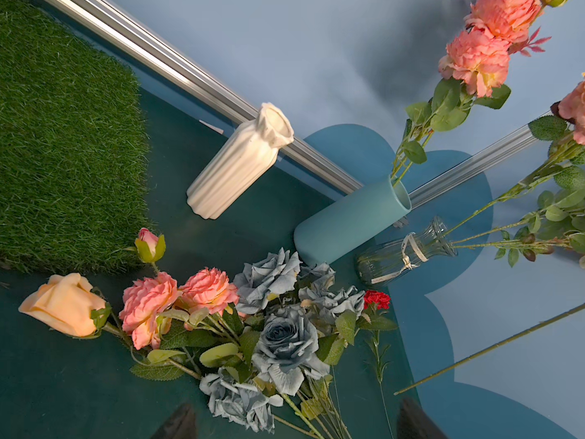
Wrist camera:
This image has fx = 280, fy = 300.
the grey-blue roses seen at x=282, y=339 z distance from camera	31 centimeters
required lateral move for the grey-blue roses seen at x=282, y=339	Left
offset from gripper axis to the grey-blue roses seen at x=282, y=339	2 centimeters to the left / 14 centimeters down
